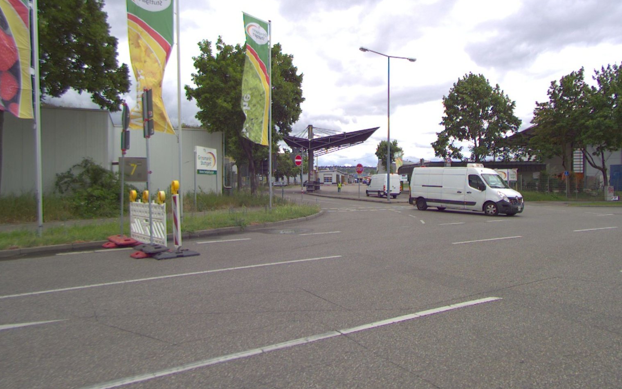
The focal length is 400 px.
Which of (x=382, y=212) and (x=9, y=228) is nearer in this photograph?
(x=9, y=228)

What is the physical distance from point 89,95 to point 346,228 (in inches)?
443

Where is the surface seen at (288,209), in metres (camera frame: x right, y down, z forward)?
(-0.91, 0.59, 16.58)

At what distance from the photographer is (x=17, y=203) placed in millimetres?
13452

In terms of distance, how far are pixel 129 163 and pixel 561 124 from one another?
4319cm

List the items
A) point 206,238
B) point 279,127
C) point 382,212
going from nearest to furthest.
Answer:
point 206,238
point 382,212
point 279,127

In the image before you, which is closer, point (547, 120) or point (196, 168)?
point (196, 168)

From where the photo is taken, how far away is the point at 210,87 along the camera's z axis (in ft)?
73.0

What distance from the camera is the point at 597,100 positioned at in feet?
117

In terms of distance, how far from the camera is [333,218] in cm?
1538

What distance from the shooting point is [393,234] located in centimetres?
1094

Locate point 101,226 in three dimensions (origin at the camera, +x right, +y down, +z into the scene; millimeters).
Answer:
(-5924, 854, 11426)

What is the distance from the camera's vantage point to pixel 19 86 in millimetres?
10173

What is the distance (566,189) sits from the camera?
41.8 metres

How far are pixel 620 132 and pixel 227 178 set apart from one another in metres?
36.0

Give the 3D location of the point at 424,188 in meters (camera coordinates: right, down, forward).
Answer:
(6.46, -0.35, 22.93)

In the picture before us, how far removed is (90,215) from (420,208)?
1534 cm

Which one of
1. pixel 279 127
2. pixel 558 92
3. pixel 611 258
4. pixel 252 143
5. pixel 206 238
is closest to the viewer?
pixel 611 258

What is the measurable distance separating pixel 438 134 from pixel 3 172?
39.6m

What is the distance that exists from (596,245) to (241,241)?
27.1ft

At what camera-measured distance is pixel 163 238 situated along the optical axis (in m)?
8.86

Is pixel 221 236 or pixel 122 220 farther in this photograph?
pixel 122 220

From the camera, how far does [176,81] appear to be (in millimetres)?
13138
